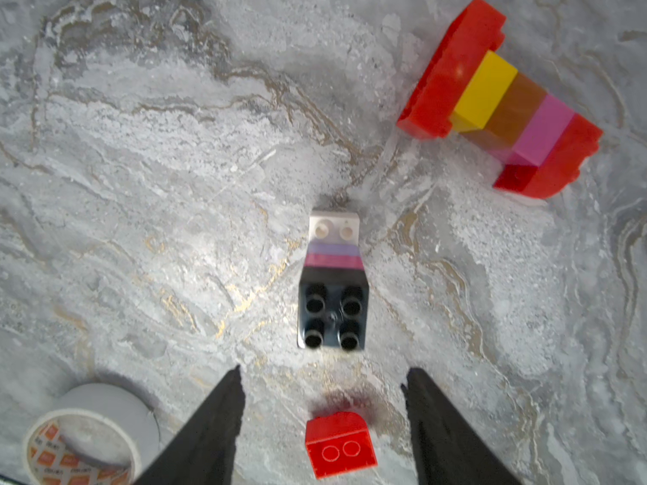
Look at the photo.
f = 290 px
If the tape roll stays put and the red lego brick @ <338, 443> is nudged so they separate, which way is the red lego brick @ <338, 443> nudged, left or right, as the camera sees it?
right

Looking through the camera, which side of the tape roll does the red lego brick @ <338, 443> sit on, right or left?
right

